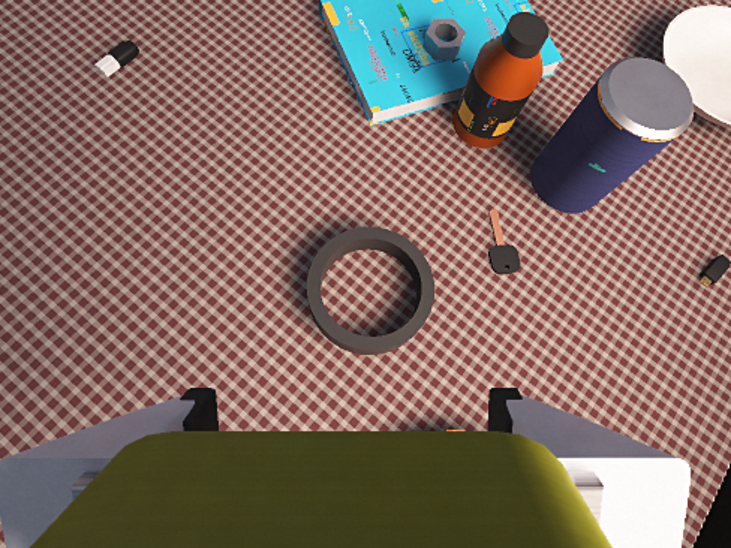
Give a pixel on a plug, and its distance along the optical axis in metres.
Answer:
[715,270], 0.398 metres

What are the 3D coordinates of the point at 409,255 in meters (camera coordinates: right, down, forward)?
(0.033, -0.015, 0.362)

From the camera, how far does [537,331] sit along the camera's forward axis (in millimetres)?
377

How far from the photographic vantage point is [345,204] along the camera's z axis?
0.397 m

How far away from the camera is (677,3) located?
1.650 ft

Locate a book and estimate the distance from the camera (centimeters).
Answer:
(399, 24), 43.7 centimeters

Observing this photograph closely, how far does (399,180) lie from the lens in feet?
1.339

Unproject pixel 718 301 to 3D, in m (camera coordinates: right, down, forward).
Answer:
(0.301, 0.024, 0.397)

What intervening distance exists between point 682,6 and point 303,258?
500 mm

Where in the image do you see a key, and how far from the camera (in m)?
[502,250], 0.392 m

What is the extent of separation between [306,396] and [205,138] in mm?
232

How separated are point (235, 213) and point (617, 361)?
330 mm

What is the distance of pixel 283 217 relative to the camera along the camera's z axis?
0.389m

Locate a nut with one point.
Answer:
[447,33]

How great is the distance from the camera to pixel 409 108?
42.3 cm

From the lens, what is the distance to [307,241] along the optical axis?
38.4 cm

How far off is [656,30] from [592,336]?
350 mm

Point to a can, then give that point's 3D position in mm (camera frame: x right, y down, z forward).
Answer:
(611, 134), at (164, -94, 310)

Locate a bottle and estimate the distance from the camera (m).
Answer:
(501, 81), 0.348 m

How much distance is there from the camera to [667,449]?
0.356 m
